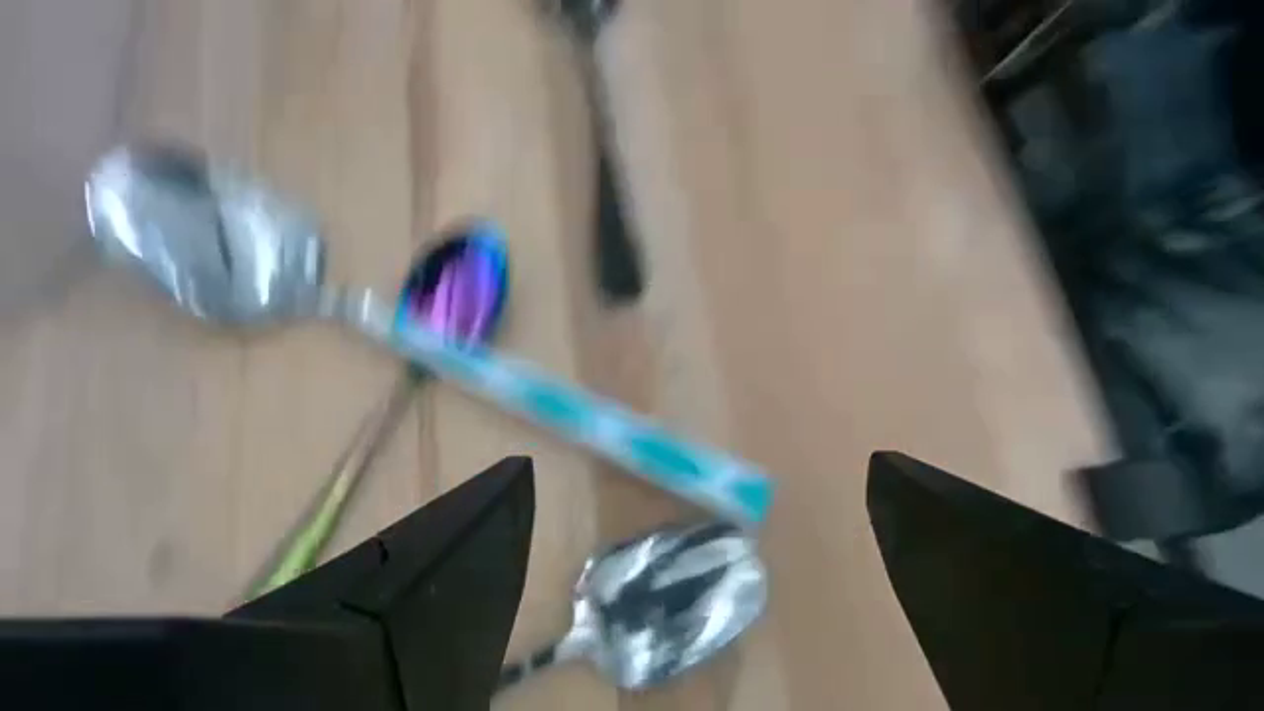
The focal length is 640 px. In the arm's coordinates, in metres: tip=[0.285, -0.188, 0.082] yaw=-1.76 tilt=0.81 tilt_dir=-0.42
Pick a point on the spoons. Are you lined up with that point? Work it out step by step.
Spoons: at (208, 249)
Spot straight below the gripper: (601, 550)
Error right in the image: about -0.125 m
Error up in the image: about 0.082 m
Image right, in the arm's axes = (cos(yaw), sin(yaw)) = (cos(-1.76), sin(-1.76)) = (-0.188, -0.982)
Image up, in the arm's axes = (-sin(yaw), cos(yaw)) = (0.982, -0.188)
Move = error right * image right + error up * image up = -0.125 * (-0.188, -0.982) + 0.082 * (0.982, -0.188) = (0.104, 0.107) m
Target = tip + move = (0.285, -0.188) + (0.104, 0.107) = (0.389, -0.081) m
Distance to move = sqrt(0.104^2 + 0.107^2) = 0.149 m
Lined up (within 0.02 m)? 0.149 >= 0.02, so no
